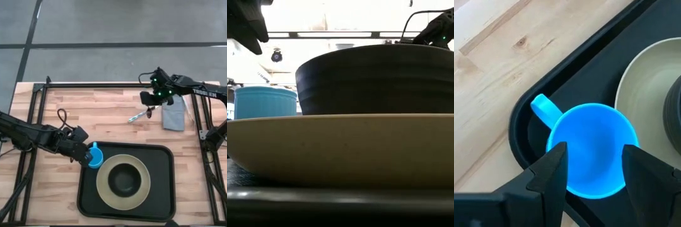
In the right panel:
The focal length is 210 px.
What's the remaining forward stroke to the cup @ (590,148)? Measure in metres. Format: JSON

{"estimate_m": 0.151}

